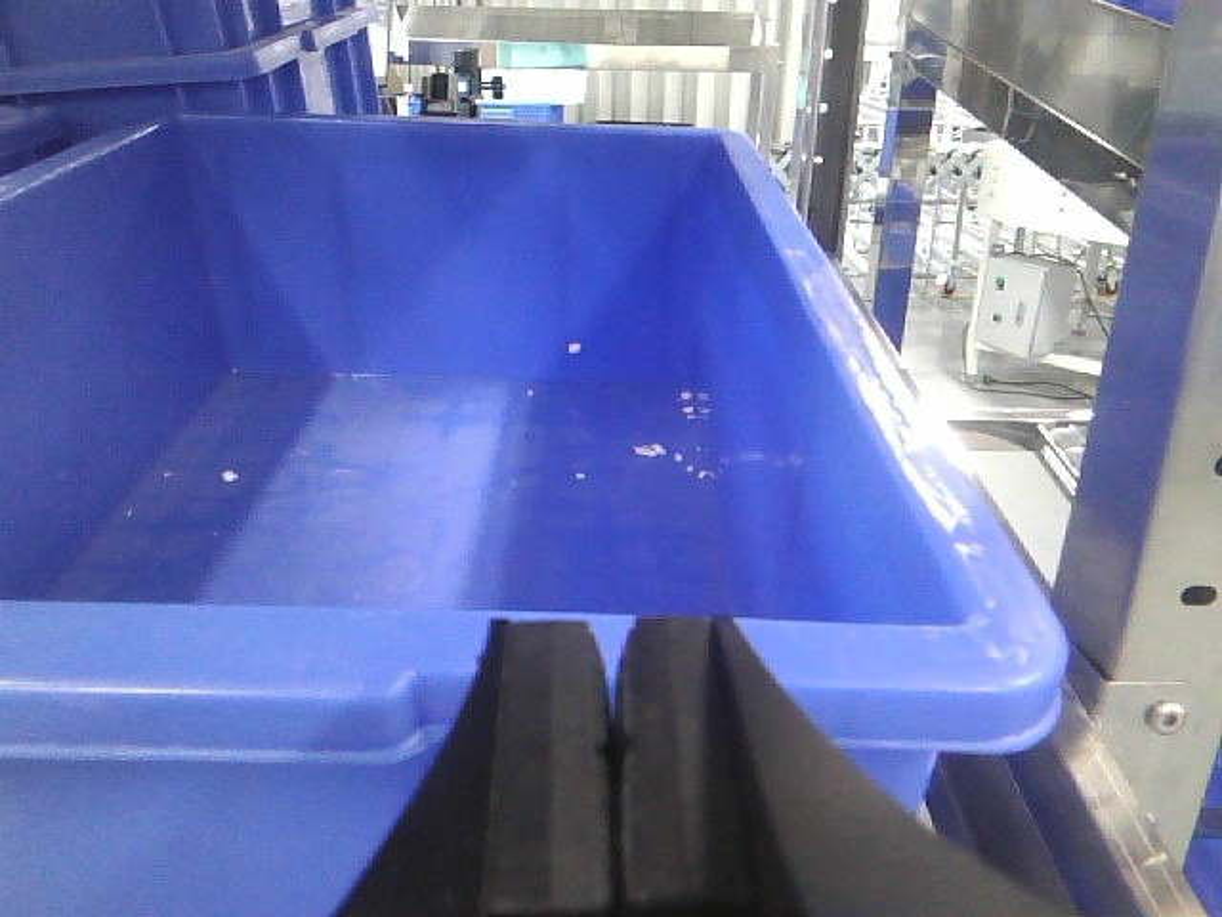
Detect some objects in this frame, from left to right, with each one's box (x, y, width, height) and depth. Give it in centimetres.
blue plastic bin: [0, 117, 1065, 798], 58.9 cm
blue plastic bin: [0, 0, 378, 139], 56.4 cm
white electrical box: [976, 256, 101, 101], 258.0 cm

